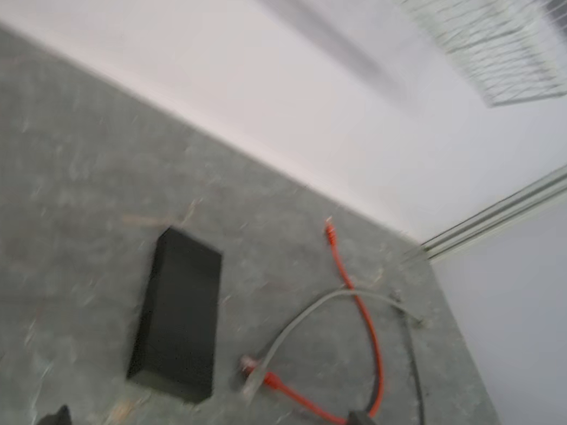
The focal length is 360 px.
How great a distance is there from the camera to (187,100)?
1.672 ft

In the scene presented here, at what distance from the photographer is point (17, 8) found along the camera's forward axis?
364mm

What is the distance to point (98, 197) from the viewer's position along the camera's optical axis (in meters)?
0.334

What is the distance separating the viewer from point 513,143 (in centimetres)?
75.1

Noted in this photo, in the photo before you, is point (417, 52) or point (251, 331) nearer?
point (251, 331)

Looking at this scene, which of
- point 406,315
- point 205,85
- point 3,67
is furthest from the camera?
point 406,315

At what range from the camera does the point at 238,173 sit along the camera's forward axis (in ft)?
1.749

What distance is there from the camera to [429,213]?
86.3cm

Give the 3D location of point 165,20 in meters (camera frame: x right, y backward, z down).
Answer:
(-0.144, -0.431, -0.218)

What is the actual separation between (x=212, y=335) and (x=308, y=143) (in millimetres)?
389

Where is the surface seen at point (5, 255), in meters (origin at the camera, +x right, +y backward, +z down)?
(-0.215, -0.243, 0.031)

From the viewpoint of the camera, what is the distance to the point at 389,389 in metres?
0.521

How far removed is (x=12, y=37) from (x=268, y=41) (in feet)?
1.007

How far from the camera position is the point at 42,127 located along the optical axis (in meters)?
0.327

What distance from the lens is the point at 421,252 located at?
0.871m

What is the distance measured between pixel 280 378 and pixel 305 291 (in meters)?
0.134

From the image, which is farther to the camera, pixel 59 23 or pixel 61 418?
pixel 59 23

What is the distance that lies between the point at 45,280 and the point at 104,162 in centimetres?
14.7

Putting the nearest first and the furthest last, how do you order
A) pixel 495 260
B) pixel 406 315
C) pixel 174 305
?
pixel 174 305
pixel 406 315
pixel 495 260

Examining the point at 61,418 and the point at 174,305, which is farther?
the point at 174,305

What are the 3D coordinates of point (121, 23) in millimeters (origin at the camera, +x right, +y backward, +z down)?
(-195, -415, -213)

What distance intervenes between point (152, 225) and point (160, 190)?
0.050m

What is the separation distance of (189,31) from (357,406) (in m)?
0.469
